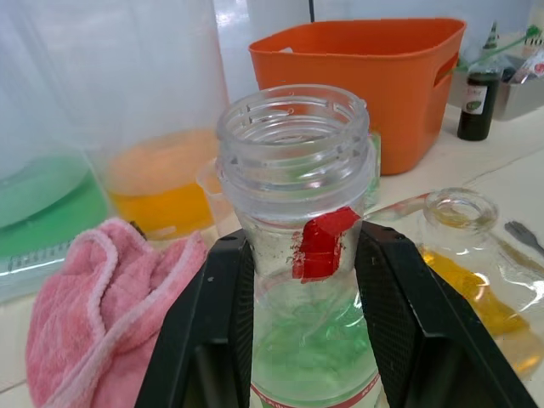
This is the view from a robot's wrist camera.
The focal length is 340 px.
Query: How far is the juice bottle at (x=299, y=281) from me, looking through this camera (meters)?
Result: 0.087 m
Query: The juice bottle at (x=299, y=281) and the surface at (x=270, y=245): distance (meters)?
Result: 0.015 m
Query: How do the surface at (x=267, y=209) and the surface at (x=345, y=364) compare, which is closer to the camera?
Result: the surface at (x=267, y=209)
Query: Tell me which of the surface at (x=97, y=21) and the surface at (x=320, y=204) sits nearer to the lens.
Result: the surface at (x=320, y=204)
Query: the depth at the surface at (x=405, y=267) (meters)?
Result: 0.068 m
